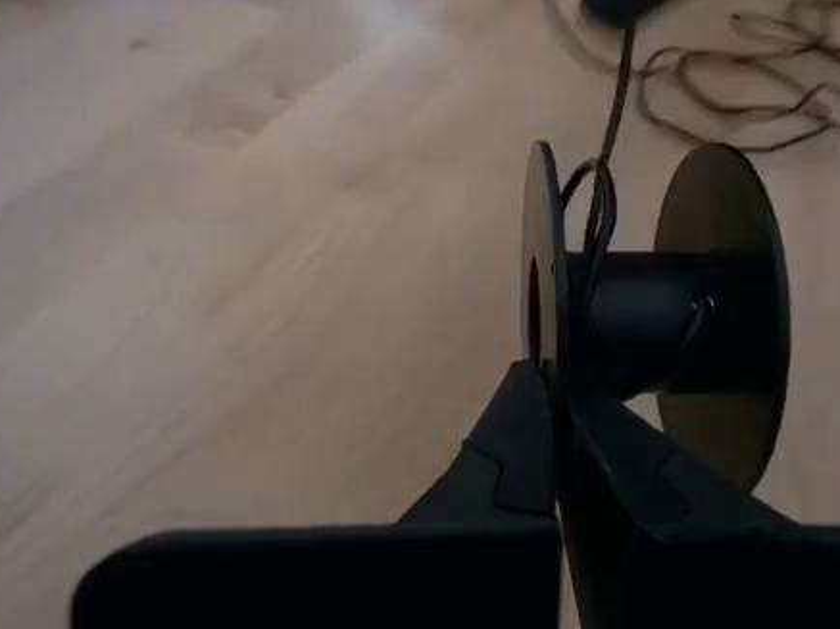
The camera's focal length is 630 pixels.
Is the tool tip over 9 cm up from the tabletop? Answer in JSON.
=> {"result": false}
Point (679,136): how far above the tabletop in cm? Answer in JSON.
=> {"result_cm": 0.0}
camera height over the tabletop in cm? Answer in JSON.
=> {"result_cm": 15.6}
